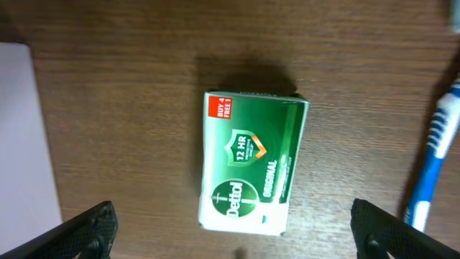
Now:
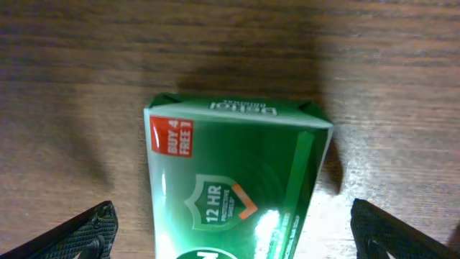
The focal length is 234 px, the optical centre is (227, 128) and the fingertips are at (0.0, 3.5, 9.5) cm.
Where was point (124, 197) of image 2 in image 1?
[178, 159]
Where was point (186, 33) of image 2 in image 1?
[224, 54]
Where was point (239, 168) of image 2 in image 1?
[256, 126]
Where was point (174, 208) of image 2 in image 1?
[217, 151]
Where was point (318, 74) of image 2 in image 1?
[296, 80]
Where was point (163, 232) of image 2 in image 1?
[209, 168]
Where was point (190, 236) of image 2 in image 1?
[226, 170]
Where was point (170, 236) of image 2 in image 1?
[213, 171]
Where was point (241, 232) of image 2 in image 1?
[256, 167]
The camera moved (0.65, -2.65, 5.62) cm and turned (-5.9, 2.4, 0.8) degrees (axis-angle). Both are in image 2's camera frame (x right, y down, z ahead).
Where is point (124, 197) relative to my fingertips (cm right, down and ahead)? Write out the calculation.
Match in image 1: (178, 159)
Lens distortion: small
Without the rotation = (178, 159) rotated by (5.9, -2.4, -0.8) degrees = (168, 136)
Disparity in y = 136 - 197 = -61 px
Pixels from centre = 136 - 128 = 8 px
Depth = (focal length × move down - pixels from centre × move ahead) / disparity = (234 × (-2.65) - 8 × 5.62) / (-61) = (-620.1 - 44.96) / (-61) = -665.06 / (-61) = 10.9 cm
Right of the camera = (x - centre x) × depth / focal length = (124 - 227) × 10.9 / 234 = -4.8 cm
Down from the camera = (y - centre y) × depth / focal length = (197 - 128) × 10.9 / 234 = 3.2 cm
From the fingertips = (right, down, depth) - fingertips = (-4.8, 3.2, 10.9) - (0.0, 3.5, 9.5) = (-4.8, -0.3, 1.4) cm
Would the fingertips close on that exact spot? maybe
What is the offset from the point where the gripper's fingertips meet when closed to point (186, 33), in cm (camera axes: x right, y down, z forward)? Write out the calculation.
Match in image 1: (224, 54)
Lens distortion: small
Without the rotation = (224, 54) rotated by (5.9, -2.4, -0.8) degrees = (213, 26)
Disparity in x = 213 - 186 = 27 px
Pixels from centre = 213 - 227 = -14 px
Depth = (focal length × move right - pixels from centre × move ahead) / disparity = (234 × 0.65 - (-14) × 5.62) / 27 = (152.1 - (-78.68)) / 27 = 230.78 / 27 = 8.5 cm
Right of the camera = (x - centre x) × depth / focal length = (186 - 227) × 8.5 / 234 = -1.5 cm
Down from the camera = (y - centre y) × depth / focal length = (33 - 128) × 8.5 / 234 = -3.5 cm
From the fingertips = (right, down, depth) - fingertips = (-1.5, -3.5, 8.5) - (0.0, 3.5, 9.5) = (-1.5, -7.0, -1.0) cm
Would the fingertips close on that exact spot? no
